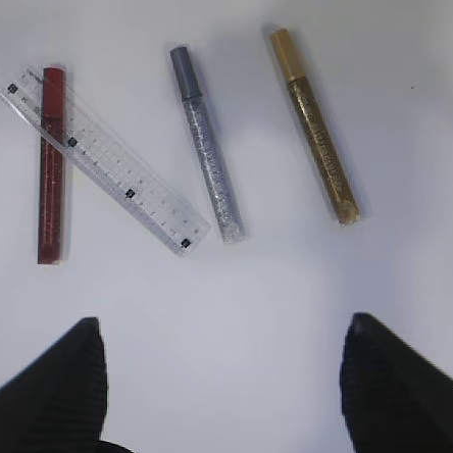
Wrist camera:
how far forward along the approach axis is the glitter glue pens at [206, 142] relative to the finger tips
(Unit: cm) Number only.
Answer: 21.5
